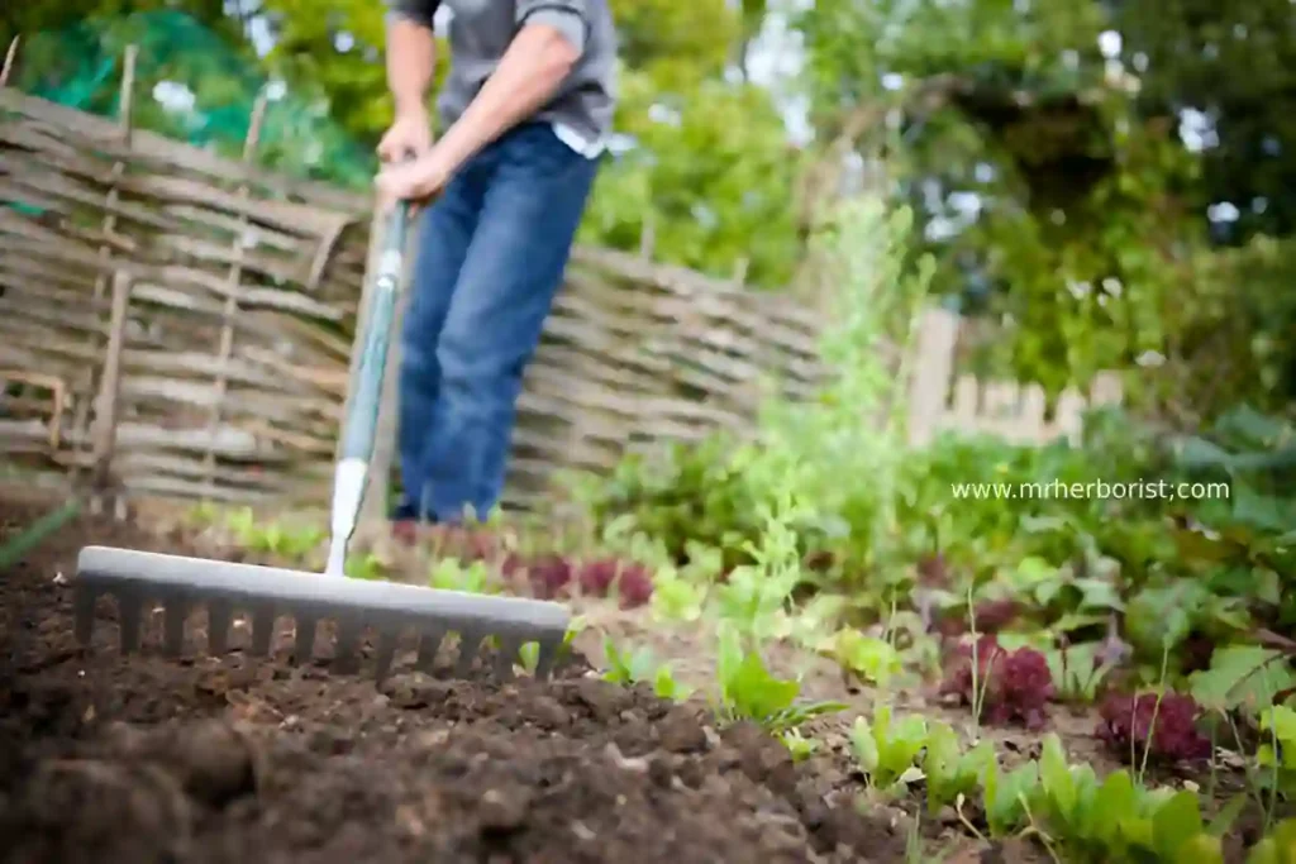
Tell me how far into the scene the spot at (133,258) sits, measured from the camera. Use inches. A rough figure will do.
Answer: about 132 in
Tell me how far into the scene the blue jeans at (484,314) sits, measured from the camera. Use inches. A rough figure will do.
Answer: about 142 in
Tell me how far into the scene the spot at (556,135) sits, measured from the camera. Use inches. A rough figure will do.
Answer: about 141 in
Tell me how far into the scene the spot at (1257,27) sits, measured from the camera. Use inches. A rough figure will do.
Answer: about 173 in
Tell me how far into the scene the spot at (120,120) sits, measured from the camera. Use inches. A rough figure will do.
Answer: about 128 in
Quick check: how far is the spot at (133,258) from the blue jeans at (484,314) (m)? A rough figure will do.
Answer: about 0.71 m
